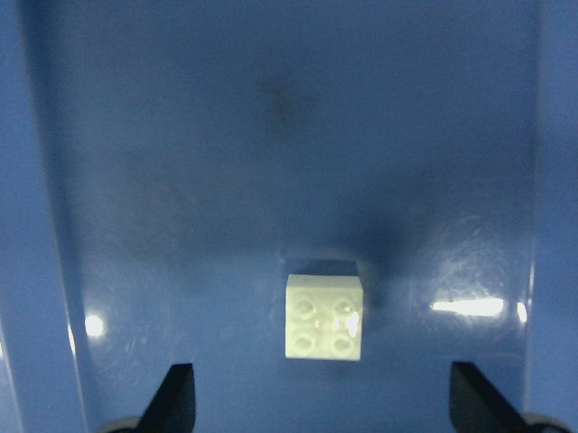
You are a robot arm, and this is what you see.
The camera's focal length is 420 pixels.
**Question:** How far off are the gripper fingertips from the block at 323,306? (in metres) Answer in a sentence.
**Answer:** The gap between the jaw tips and the block at 323,306 is about 0.035 m.

